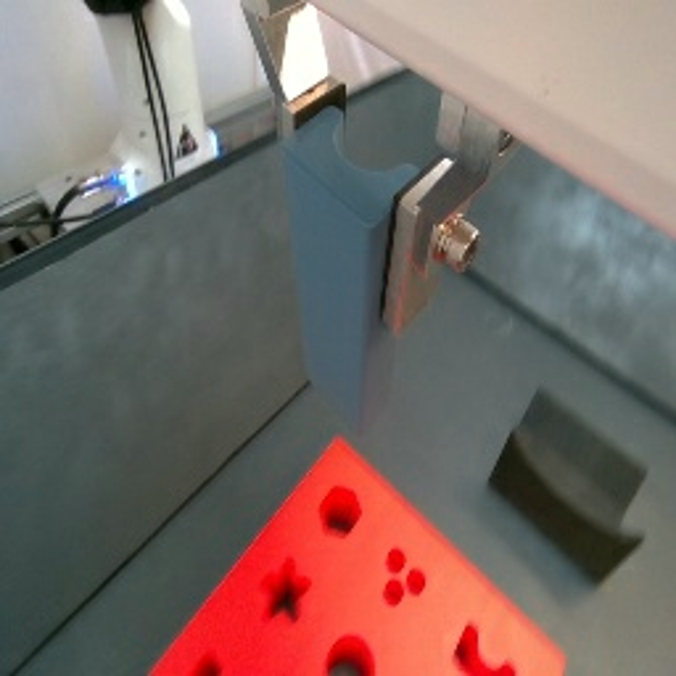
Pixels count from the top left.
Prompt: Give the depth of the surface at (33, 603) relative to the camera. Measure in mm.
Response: Roughly 339 mm

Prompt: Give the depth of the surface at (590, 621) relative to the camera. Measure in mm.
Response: Roughly 375 mm

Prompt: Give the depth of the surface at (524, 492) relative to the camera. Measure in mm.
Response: Roughly 412 mm

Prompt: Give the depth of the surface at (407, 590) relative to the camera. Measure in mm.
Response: Roughly 334 mm

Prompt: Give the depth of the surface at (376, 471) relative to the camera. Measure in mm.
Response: Roughly 448 mm

